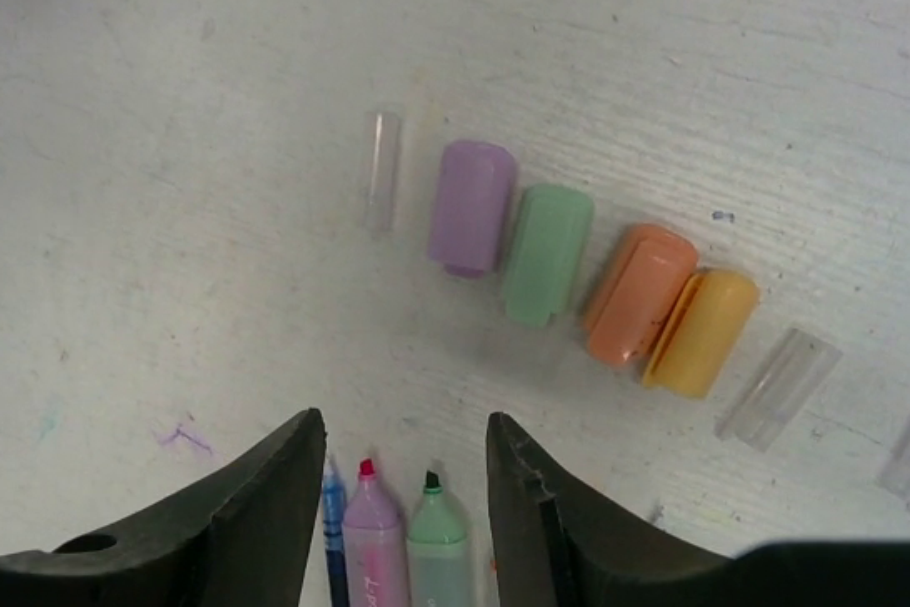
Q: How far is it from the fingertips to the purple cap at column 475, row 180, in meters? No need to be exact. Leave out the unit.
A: 0.10
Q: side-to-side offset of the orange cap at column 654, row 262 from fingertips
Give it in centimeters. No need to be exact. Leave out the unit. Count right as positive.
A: 7
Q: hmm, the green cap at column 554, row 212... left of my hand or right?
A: right
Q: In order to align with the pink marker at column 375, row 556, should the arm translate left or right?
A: left
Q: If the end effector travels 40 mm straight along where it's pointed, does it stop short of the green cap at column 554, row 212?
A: yep
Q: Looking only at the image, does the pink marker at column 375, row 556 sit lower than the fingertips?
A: yep
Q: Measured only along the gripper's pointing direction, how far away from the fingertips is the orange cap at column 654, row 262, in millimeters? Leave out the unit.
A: 68
